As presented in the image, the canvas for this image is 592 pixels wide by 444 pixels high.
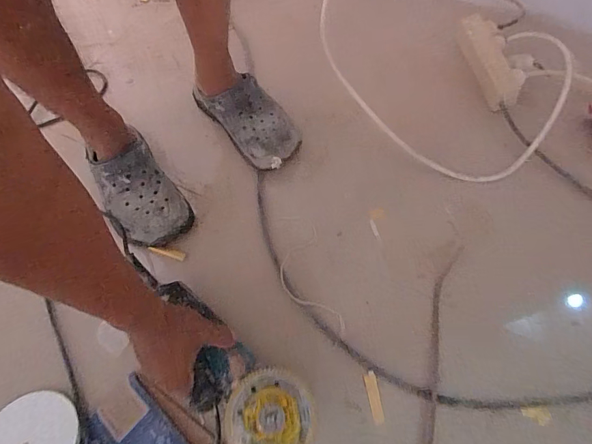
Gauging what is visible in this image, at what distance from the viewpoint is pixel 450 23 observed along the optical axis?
739 mm

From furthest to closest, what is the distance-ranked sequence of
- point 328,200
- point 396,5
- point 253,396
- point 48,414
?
point 396,5, point 328,200, point 48,414, point 253,396

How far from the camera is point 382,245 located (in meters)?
0.589

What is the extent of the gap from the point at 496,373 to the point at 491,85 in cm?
48.0

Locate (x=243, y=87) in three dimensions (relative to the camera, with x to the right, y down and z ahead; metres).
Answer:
(-0.086, -0.220, 0.612)

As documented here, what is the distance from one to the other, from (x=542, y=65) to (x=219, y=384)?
73.3cm

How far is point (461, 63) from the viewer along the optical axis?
28.31 inches

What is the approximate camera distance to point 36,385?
0.551 m

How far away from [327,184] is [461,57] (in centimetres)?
38.2

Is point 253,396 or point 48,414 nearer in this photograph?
point 253,396

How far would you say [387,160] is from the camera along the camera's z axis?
0.627 meters

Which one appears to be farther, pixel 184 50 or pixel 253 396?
pixel 184 50

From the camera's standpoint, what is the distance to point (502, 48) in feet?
2.223

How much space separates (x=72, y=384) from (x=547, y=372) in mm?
629

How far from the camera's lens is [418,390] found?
0.508m

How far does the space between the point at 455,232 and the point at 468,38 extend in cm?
39.6

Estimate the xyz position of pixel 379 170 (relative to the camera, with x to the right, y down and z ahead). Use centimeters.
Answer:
(13.8, -8.6, 62.5)

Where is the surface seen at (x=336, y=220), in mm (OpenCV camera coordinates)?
(64, -3, 602)

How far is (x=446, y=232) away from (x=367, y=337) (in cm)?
20.4

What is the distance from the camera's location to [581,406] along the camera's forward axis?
0.506 meters

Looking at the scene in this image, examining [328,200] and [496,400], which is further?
[328,200]

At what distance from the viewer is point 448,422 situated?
49.2 cm

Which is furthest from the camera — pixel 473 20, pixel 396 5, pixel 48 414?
pixel 396 5
